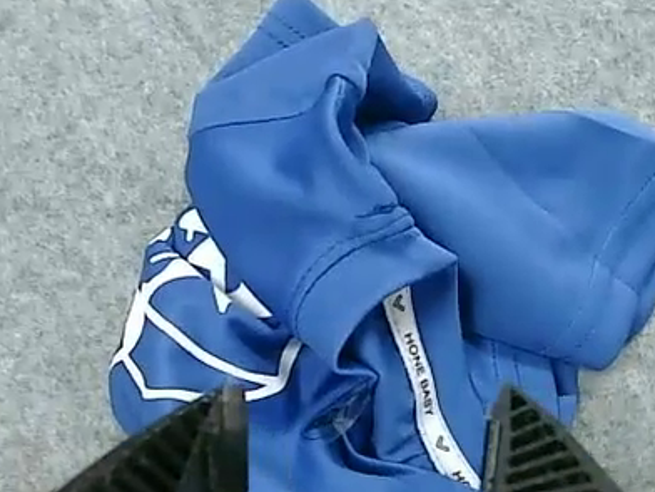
Question: What distance is pixel column 485, row 238 from the camera at? A rough figure will do. Say it as you would aloud.
Answer: Twenty-five centimetres.

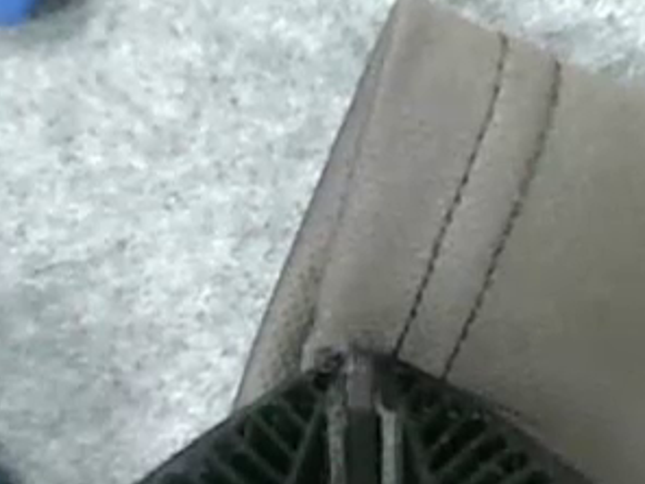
Question: What distance is pixel column 460, row 317 from the camera at? A rough figure will do. Say it as you would aloud.
Answer: Twelve centimetres.

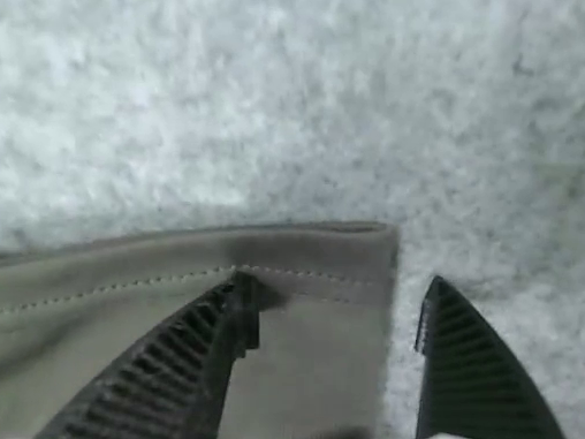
Question: What distance is pixel column 95, row 251 from the camera at? A rough figure will do. Say it as you would aloud.
Answer: Twelve centimetres.

